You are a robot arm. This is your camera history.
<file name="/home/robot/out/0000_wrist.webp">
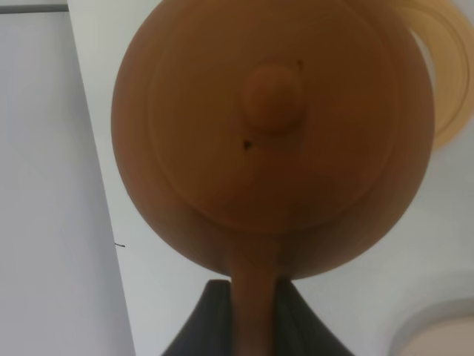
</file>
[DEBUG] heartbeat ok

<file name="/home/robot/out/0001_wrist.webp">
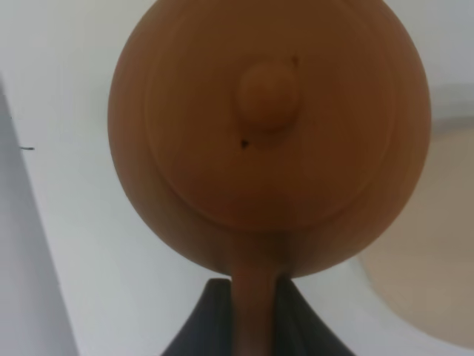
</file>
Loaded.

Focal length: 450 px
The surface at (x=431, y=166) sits 19 centimeters from the camera.
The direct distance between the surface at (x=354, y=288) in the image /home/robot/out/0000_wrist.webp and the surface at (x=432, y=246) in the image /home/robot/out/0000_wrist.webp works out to 5 centimeters.
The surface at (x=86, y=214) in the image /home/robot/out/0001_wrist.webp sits 25 centimeters from the camera.
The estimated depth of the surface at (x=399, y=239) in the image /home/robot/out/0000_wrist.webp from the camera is 23 centimeters.
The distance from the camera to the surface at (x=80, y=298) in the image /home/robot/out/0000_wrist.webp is 33 centimeters.
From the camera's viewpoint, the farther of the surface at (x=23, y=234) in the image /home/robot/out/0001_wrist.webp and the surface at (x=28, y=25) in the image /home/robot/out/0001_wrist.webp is the surface at (x=23, y=234) in the image /home/robot/out/0001_wrist.webp.
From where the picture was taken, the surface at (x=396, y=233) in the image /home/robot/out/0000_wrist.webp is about 23 centimeters away.
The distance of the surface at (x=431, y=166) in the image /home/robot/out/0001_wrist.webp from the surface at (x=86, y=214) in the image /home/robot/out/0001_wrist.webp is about 18 centimeters.
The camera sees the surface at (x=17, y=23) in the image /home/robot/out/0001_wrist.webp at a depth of 22 centimeters.
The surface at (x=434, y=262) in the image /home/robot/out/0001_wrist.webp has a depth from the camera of 20 centimeters.
